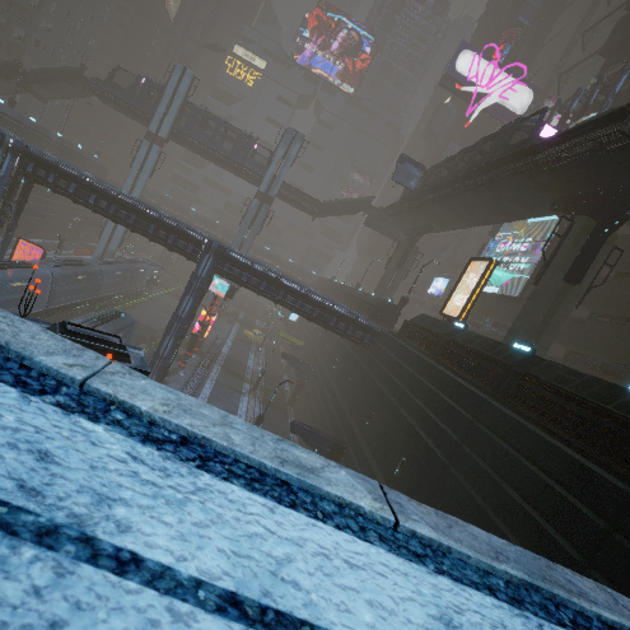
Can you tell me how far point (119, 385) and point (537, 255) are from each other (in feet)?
128

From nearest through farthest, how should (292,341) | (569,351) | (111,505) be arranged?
(111,505)
(569,351)
(292,341)

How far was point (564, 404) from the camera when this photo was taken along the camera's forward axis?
12418 mm

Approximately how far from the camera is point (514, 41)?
80.1 m

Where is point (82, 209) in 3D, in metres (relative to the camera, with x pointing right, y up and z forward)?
(-37.57, 16.86, 63.82)

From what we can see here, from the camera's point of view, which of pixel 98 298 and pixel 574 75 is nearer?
pixel 98 298

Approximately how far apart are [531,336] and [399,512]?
21.4 m

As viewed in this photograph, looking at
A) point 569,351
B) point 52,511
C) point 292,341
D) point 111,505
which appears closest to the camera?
point 52,511

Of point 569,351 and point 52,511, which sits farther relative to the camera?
point 569,351

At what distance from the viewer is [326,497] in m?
1.49

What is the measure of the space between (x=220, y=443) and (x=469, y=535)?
3.78ft

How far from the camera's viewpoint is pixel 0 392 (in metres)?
1.13

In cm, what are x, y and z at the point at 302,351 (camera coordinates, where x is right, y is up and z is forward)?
(-182, -485, 5229)

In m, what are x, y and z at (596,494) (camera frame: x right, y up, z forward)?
(6.50, -4.20, 9.75)

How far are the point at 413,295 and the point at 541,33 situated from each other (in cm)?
5351

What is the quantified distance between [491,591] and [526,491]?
11.9 meters

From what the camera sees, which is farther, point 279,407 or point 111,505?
point 279,407

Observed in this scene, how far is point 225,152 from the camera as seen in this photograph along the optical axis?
160 ft

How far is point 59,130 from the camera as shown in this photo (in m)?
72.9

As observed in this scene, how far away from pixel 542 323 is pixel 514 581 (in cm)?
2187

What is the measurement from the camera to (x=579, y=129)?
62.1ft

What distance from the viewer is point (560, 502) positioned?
10448mm

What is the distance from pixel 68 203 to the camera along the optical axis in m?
59.3
